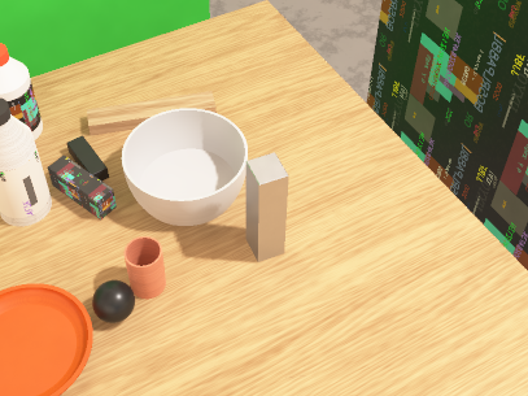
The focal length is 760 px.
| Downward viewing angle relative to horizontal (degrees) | 51 |
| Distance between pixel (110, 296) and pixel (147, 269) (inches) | 1.7 |
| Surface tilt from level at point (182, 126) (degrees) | 82 |
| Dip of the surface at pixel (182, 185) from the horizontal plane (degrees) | 0 |
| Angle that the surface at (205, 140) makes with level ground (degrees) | 72 |
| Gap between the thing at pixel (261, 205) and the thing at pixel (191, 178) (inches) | 1.3 |
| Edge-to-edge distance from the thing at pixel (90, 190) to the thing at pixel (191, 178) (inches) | 0.7 |
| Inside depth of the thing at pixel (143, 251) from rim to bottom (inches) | 2.2 |
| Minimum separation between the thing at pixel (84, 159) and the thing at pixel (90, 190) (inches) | 0.2 |
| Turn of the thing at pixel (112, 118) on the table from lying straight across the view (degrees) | 13 |
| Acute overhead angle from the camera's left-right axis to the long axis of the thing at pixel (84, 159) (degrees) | 54 |
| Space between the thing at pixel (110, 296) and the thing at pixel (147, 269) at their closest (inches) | 0.2 |
